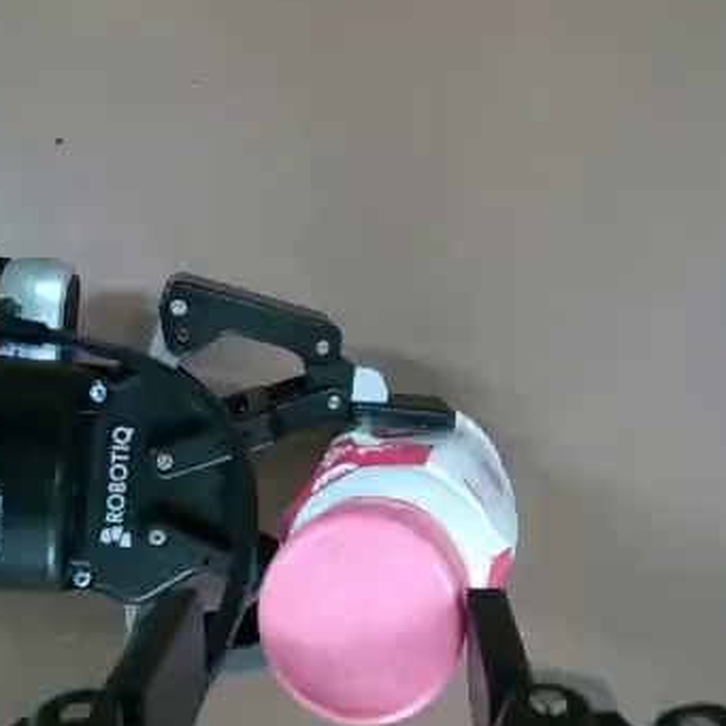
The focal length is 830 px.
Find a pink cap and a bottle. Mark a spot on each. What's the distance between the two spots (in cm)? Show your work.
Pink cap: pixel (363, 592), depth ≈ 15.9 cm
Bottle: pixel (401, 522), depth ≈ 16.3 cm
Offset across the image ≈ 1.5 cm
Depth offset = 16.3 - 15.9 = 0.4 cm
Distance = sqrt(offset across the image^2 + depth offset^2) = sqrt(1.5^2 + 0.4^2) = 1.6 cm
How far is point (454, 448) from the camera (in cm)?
24.2
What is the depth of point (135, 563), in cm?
23.4
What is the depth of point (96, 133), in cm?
38.4
